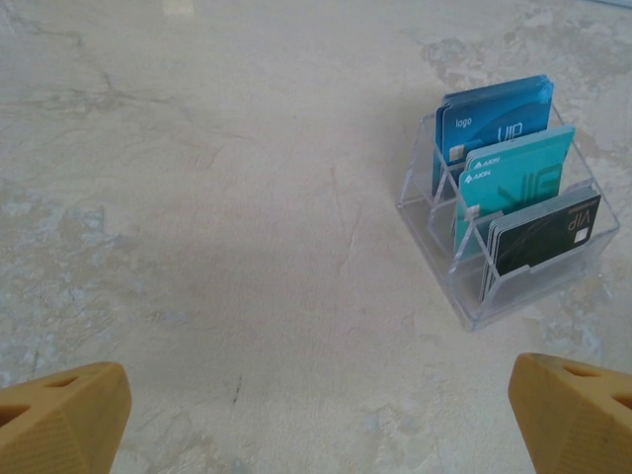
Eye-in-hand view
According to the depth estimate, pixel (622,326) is 257 millimetres from the camera.
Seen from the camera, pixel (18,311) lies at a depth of 198 millimetres.
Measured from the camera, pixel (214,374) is 201 millimetres away.
